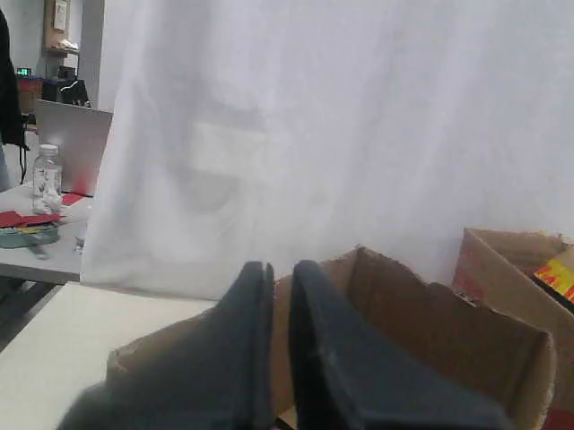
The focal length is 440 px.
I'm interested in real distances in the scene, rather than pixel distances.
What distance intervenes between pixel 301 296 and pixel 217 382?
38 millimetres

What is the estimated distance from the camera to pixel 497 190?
684mm

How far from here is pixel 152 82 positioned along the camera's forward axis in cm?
63.3

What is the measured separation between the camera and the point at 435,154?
0.666 metres

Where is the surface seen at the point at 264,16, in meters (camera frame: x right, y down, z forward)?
(-0.029, -0.245, 0.608)

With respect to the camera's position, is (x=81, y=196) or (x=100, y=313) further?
(x=81, y=196)

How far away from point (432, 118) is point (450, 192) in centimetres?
11.9

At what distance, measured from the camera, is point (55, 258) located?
0.830 meters

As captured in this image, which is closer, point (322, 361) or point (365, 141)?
point (322, 361)

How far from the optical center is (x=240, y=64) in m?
0.625

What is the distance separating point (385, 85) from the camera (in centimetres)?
63.6

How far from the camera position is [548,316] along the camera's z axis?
45.8cm

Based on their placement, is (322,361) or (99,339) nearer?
(322,361)

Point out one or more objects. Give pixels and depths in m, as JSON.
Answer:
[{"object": "side desk", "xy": [40, 256], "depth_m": 0.829}, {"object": "taped box", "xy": [502, 269], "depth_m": 0.552}, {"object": "bottle", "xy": [46, 180], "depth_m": 1.105}]

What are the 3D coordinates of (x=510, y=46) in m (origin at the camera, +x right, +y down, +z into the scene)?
(0.317, -0.210, 0.627)

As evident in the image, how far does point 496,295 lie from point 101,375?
1.606ft

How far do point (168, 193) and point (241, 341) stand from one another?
2.059 feet

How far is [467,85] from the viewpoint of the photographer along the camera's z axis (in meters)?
0.640
